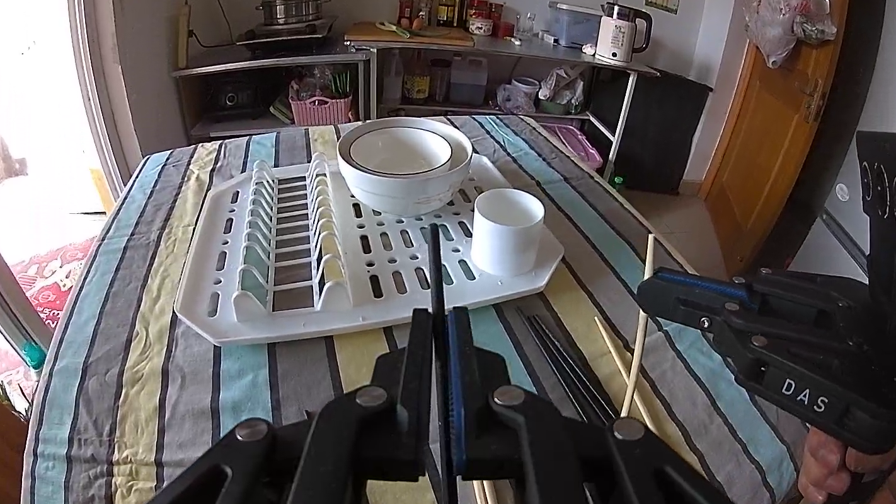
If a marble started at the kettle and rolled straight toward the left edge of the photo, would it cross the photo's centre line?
Yes
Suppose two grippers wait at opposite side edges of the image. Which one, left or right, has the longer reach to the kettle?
Left
